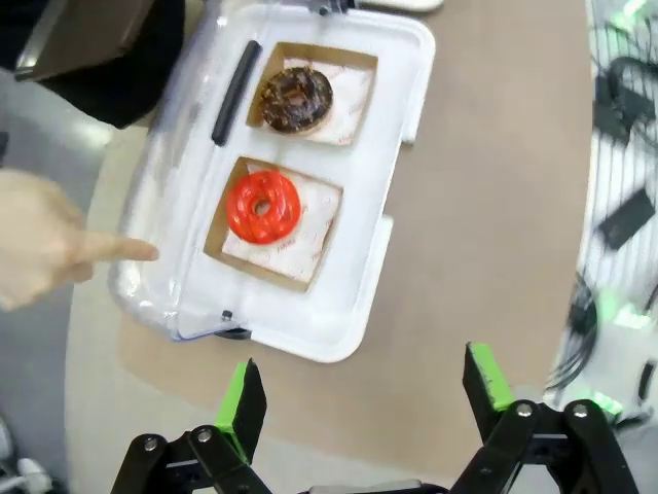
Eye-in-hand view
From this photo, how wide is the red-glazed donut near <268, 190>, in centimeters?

approximately 8.5 centimetres

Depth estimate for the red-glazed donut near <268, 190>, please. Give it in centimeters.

approximately 41.2 centimetres

